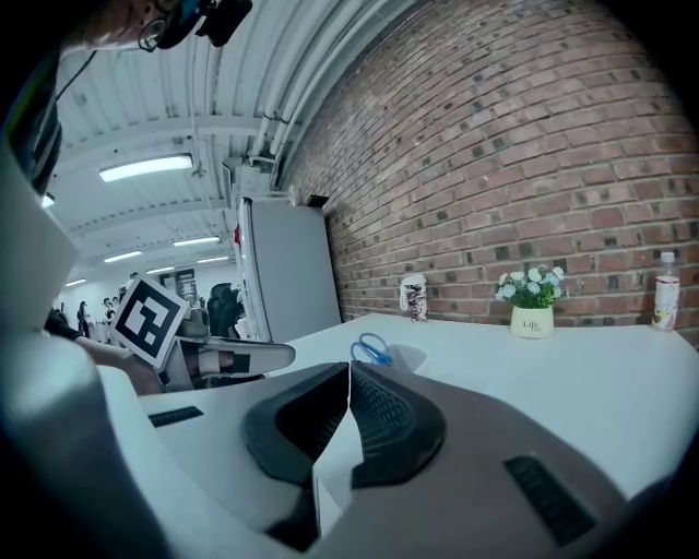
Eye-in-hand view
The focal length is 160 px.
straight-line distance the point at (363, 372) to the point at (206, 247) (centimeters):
465.8
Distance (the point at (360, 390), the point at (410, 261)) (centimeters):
68.2
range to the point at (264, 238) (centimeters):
87.6
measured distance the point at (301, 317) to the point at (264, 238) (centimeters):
51.8
